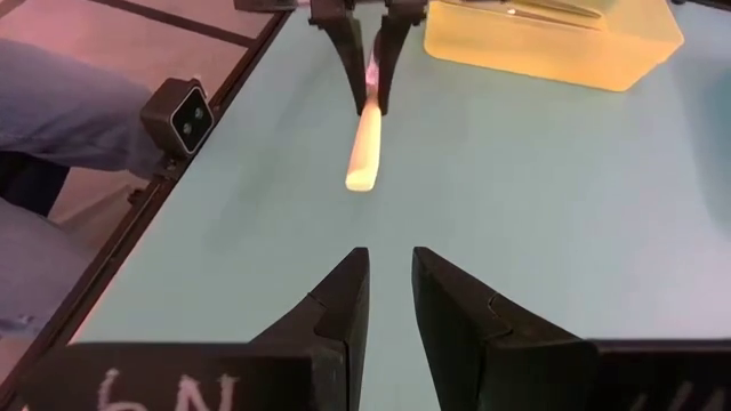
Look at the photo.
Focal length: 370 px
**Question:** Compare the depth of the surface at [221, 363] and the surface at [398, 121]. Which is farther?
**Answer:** the surface at [398, 121]

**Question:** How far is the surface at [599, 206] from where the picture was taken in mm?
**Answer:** approximately 321 mm

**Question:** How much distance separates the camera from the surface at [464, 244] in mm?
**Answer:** approximately 289 mm

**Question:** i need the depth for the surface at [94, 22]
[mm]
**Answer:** approximately 1611 mm

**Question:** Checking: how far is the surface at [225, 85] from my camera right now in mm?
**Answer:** approximately 348 mm

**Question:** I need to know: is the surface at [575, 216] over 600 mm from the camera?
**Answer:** nope

